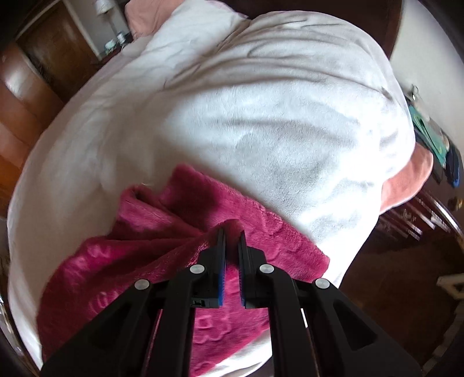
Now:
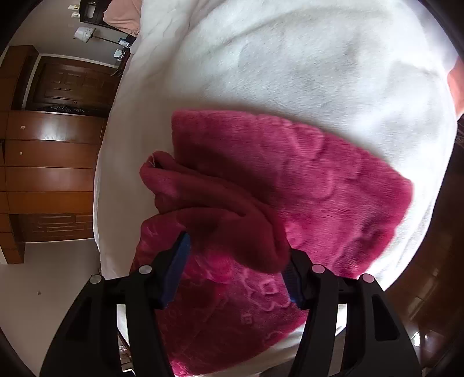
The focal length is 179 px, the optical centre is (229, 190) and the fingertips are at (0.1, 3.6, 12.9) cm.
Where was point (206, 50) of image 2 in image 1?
[216, 118]
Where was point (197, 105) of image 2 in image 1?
[192, 162]
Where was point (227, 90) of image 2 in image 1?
[220, 161]
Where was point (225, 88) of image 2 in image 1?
[219, 159]
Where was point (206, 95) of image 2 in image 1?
[200, 155]
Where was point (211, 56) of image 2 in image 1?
[218, 126]
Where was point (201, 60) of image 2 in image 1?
[208, 123]
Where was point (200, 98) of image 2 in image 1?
[194, 155]
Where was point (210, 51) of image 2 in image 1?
[219, 121]
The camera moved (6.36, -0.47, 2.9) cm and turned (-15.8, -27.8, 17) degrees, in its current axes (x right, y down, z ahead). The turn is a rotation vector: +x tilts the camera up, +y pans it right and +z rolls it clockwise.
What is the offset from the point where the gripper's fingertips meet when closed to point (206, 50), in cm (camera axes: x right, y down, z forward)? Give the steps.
In image 1: (216, 118)
Lens distortion: noticeable, but triangulation still works here
Without the rotation = (216, 118) rotated by (15.8, 27.8, -17) degrees = (277, 39)
Disparity in x = 277 - 206 = 71 px
Pixels from centre = 277 - 229 = 48 px
Depth = (focal length * move right - pixels from centre * move ahead) / disparity = (179 * 6.36 - 48 * 2.9) / 71 = (1138.44 - 139.2) / 71 = 999.24 / 71 = 14.1 cm
Right of the camera ~ -2.4 cm
Down from the camera ~ -14.5 cm
Offset = (right, down, depth) - fingertips = (-2.4, -14.5, 14.1) - (0.1, 3.6, 12.9) = (-2.5, -18.1, 1.2) cm
Would closing now pinch that exact spot? no
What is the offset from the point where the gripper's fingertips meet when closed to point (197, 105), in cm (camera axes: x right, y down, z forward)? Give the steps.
In image 1: (192, 162)
Lens distortion: small
Without the rotation = (192, 162) rotated by (15.8, 27.8, -17) degrees = (265, 107)
Disparity in x = 265 - 197 = 68 px
Pixels from centre = 265 - 229 = 36 px
Depth = (focal length * move right - pixels from centre * move ahead) / disparity = (179 * 6.36 - 36 * 2.9) / 68 = (1138.44 - 104.4) / 68 = 1034.04 / 68 = 15.2 cm
Right of the camera ~ -3.0 cm
Down from the camera ~ -7.9 cm
Offset = (right, down, depth) - fingertips = (-3.0, -7.9, 15.2) - (0.1, 3.6, 12.9) = (-3.1, -11.5, 2.3) cm
Would closing now pinch that exact spot? no
